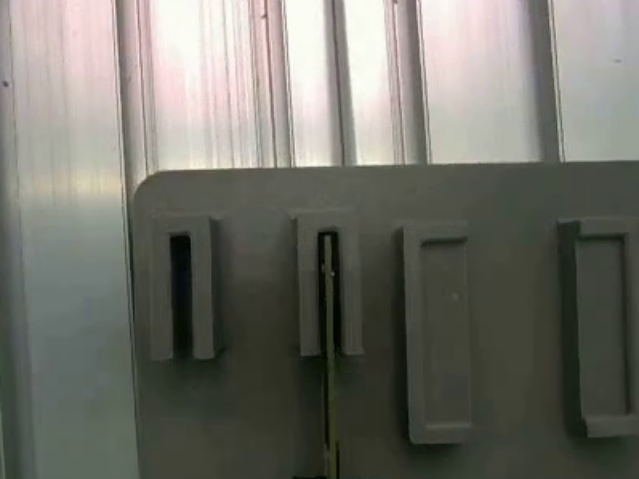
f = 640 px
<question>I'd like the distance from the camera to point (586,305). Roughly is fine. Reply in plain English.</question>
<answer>I'd estimate 174mm.</answer>
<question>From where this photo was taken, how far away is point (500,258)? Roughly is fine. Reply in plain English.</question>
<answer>The camera is 180mm from point (500,258).</answer>
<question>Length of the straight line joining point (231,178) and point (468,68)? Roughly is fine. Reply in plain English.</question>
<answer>roughly 77mm</answer>
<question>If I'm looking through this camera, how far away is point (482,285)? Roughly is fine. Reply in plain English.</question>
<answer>Approximately 179mm.</answer>
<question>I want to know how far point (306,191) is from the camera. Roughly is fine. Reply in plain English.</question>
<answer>Somewhere near 177mm.</answer>
